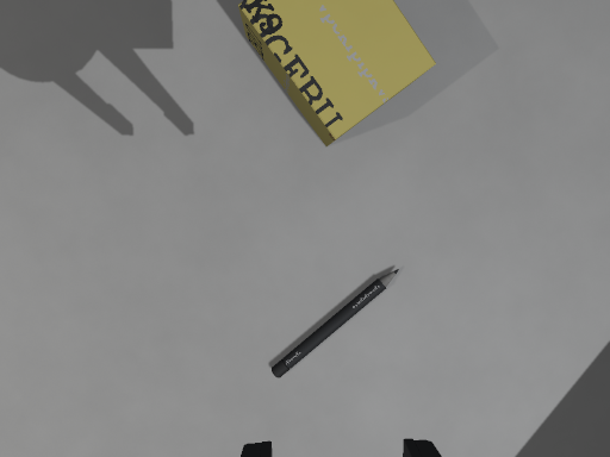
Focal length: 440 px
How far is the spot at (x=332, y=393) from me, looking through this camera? 31.8 cm
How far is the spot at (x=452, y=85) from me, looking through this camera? 30.0 cm
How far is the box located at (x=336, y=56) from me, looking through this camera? 24.3 cm
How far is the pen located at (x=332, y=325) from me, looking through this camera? 30.3 cm
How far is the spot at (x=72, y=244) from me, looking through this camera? 29.8 cm
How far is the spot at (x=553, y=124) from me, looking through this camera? 30.6 cm
